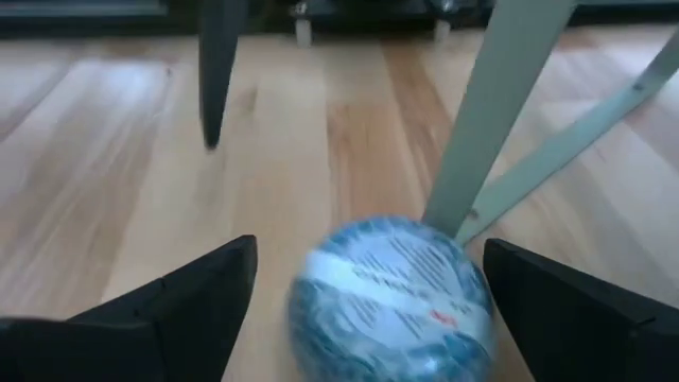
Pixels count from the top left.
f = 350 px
[INFO] the blue speckled candle at (392, 299) distance from fingertips: 2.5 centimetres
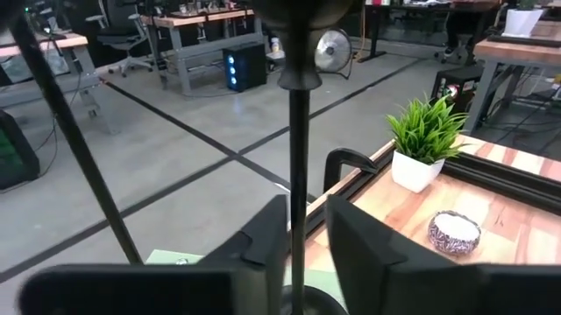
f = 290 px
[INFO] the potted plant at (425, 144) distance from fingertips: 41.5 centimetres
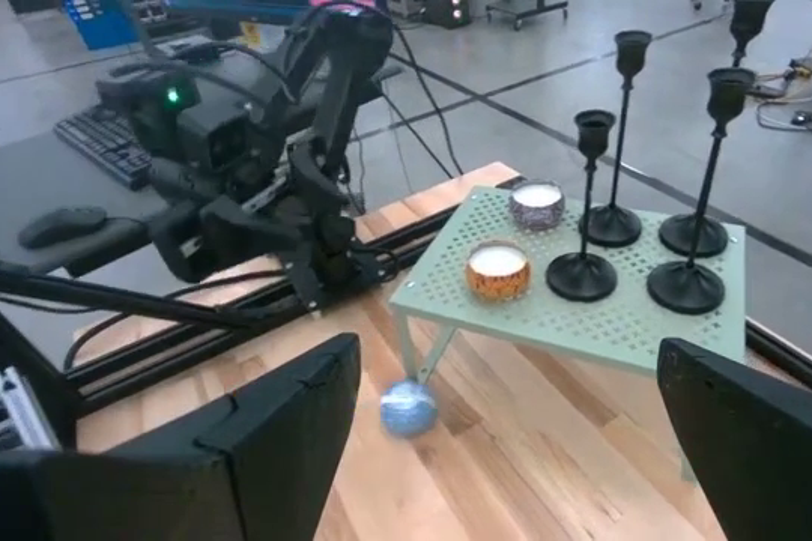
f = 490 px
[INFO] the blue-grey tealight at (408, 406) distance from fingertips: 44.3 centimetres
